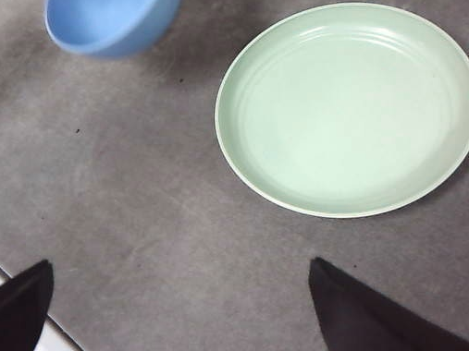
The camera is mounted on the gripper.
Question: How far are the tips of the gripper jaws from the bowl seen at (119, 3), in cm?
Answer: The fingertips are 36.2cm from the bowl seen at (119, 3).

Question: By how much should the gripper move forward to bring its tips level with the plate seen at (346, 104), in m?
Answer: About 0.250m along the axis.

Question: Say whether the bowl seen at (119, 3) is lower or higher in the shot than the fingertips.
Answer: The bowl seen at (119, 3) is higher in the shot.

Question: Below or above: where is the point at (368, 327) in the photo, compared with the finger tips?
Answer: In the photo, the point at (368, 327) is below the finger tips.

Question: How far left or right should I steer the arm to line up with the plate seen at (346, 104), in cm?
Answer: Probably 14.1cm right.

